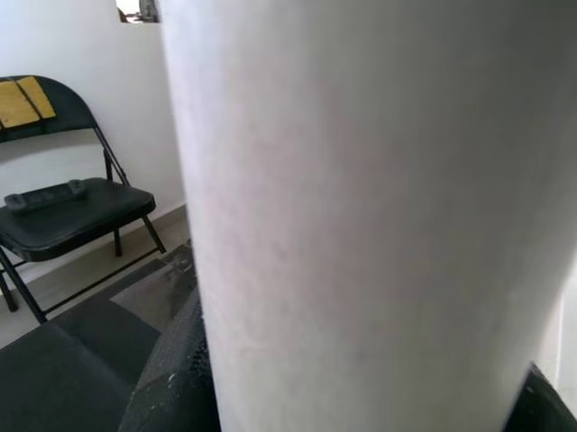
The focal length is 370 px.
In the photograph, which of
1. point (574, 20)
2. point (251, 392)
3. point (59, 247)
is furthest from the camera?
point (59, 247)

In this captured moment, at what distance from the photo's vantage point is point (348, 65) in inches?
1.70

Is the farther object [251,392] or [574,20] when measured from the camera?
[251,392]

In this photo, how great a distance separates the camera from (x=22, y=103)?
41.65 inches

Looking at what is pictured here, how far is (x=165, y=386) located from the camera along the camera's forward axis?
6.1 cm

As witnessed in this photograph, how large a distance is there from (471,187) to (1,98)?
4.307 ft

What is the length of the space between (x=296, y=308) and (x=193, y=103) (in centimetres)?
3.3

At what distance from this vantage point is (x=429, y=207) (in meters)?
0.049

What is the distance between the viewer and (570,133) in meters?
0.047

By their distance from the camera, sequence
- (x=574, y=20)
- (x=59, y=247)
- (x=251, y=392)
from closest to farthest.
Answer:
(x=574, y=20) < (x=251, y=392) < (x=59, y=247)

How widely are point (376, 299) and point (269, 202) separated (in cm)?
2.1

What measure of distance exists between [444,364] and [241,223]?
39 mm

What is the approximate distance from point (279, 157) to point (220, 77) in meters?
0.013

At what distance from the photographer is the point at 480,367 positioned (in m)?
0.059

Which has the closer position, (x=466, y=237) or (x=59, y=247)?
(x=466, y=237)

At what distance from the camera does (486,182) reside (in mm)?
47

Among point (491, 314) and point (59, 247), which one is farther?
point (59, 247)

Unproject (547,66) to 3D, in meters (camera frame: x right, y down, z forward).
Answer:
(0.031, -0.018, 0.043)

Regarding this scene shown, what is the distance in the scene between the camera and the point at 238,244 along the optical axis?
5.4 cm

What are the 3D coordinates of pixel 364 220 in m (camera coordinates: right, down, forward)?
(0.010, 0.001, 0.049)

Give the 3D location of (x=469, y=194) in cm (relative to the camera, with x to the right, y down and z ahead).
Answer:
(2.4, -0.2, 4.8)

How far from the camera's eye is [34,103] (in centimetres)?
108.7
